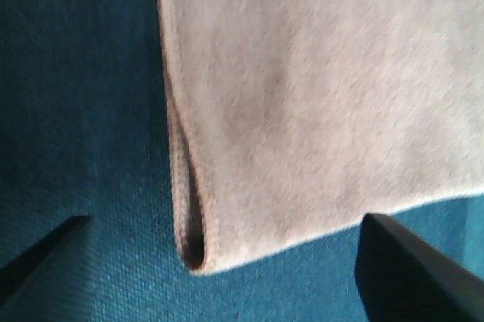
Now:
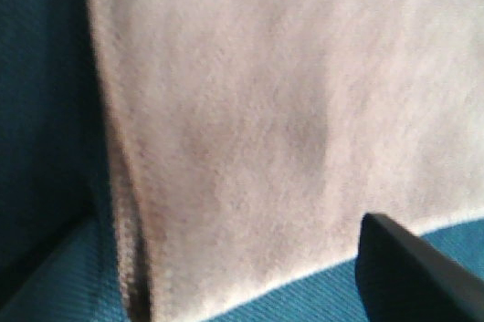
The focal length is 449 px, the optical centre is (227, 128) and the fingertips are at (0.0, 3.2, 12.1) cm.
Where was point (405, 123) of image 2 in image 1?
[395, 116]
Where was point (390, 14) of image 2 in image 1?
[380, 30]
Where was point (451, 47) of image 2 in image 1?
[430, 56]
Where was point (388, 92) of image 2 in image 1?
[380, 92]
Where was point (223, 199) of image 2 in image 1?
[253, 172]
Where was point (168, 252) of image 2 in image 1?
[216, 206]
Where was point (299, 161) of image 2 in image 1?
[310, 144]
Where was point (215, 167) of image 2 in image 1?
[247, 147]
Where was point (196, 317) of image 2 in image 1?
[236, 259]
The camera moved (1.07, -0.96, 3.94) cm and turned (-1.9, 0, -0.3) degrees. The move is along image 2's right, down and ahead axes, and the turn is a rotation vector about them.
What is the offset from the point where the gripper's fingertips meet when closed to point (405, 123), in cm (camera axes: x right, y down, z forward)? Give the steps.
Same point in image 1: (395, 116)
Lens distortion: small
Without the rotation = (395, 116) rotated by (1.9, 0, 0.3) degrees = (395, 102)
Parallax in y = 102 − 123 = -21 px
Pixels from centre = 102 − 128 = -26 px
Depth = (focal length × move down − pixels from centre × move ahead) / parallax = (449 × (-0.96) − (-26) × 3.94) / (-21) = (-431.04 − (-102.44)) / (-21) = -328.6 / (-21) = 15.6 cm
Right of the camera = (x − centre x) × depth / focal length = (405 − 227) × 15.6 / 449 = 6.2 cm
Down from the camera = (y − centre y) × depth / focal length = (123 − 128) × 15.6 / 449 = -0.2 cm
From the fingertips = (right, down, depth) − fingertips = (6.2, -0.2, 15.6) − (0.0, 3.2, 12.1) = (6.2, -3.4, 3.5) cm
Between the fingers? no
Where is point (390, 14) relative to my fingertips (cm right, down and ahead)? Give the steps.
Same point in image 1: (380, 30)
Lens distortion: small
Without the rotation = (380, 30) rotated by (1.9, 0, 0.3) degrees = (382, 15)
Parallax in x = 382 − 390 = -8 px, too small to triangulate
Depth by eye ≈ 14.4 cm
Right of the camera = (x − centre x) × depth / focal length = (390 − 227) × 14.4 / 449 = 5.2 cm
Down from the camera = (y − centre y) × depth / focal length = (14 − 128) × 14.4 / 449 = -3.7 cm
From the fingertips = (right, down, depth) − fingertips = (5.2, -3.7, 14.4) − (0.0, 3.2, 12.1) = (5.2, -6.9, 2.3) cm
Between the fingers? no
